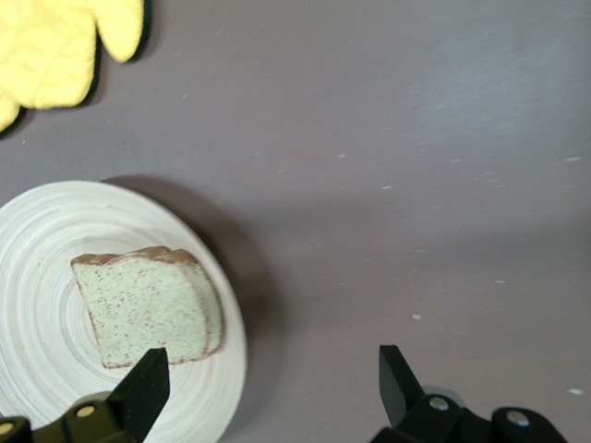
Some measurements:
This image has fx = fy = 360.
Q1. distance the bread seen at (148, 305) and the surface at (342, 101)
A1. 24.6 centimeters

Q2. How far is the surface at (312, 61) from where the picture was taken?
A2. 29.3 centimeters

Q3. Guess how far the surface at (254, 317) is from the lens.
A3. 34.5 centimeters

Q4. Seen from the camera, which is farther off, the surface at (47, 142) or the surface at (342, 101)?
A4. the surface at (47, 142)

